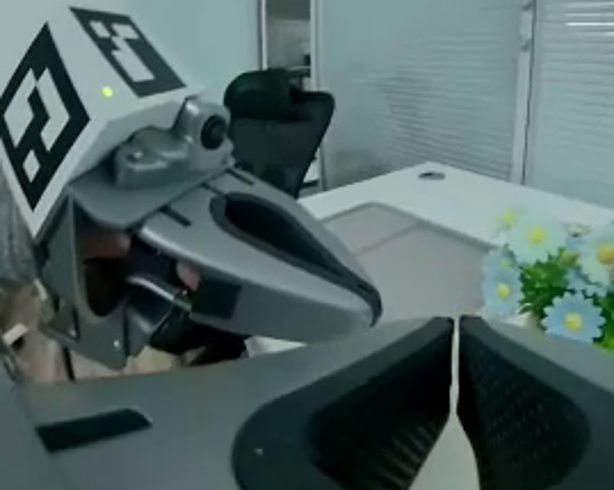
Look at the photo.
Looking at pixel 453,222 and pixel 366,260, the camera sits closer to pixel 366,260.
Looking at pixel 259,94 and pixel 546,137, the camera sits closer to pixel 546,137.
Looking at pixel 359,14 and pixel 411,58, the camera sits closer to pixel 411,58.
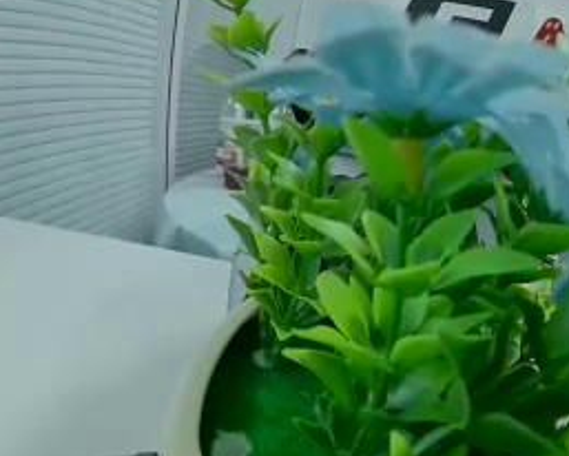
Looking at pixel 204,7 and pixel 114,120, the camera sits closer to pixel 114,120.
Looking at pixel 107,302 and pixel 145,240, the camera sits closer to pixel 107,302.
Looking at pixel 29,344 and pixel 178,175, the camera sits closer to pixel 29,344.
